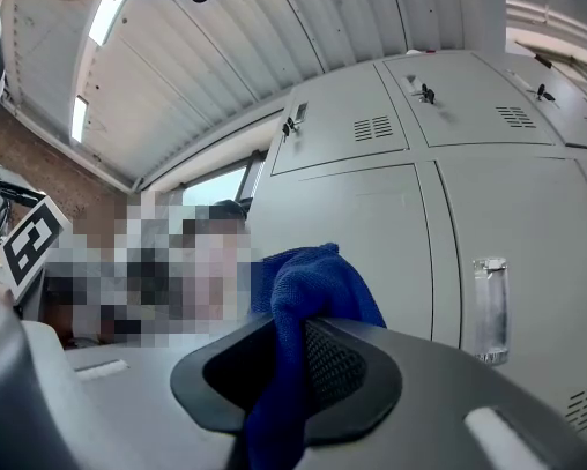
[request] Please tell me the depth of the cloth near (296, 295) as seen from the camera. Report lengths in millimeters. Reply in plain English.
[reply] From where the picture was taken, the cloth near (296, 295) is about 99 mm away.
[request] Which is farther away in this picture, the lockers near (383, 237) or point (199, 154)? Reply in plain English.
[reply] In this photo, of the lockers near (383, 237) and point (199, 154), the more distant one is point (199, 154).
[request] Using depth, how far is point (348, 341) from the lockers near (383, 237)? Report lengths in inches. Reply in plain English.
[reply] distance from point (348, 341) to the lockers near (383, 237) is roughly 6.5 in
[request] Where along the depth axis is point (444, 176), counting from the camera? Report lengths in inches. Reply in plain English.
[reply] In camera coordinates, point (444, 176) has a depth of 7.3 in.
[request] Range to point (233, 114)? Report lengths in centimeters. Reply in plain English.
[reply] The camera is separated from point (233, 114) by 162.8 cm.
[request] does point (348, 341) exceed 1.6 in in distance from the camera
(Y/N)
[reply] Y
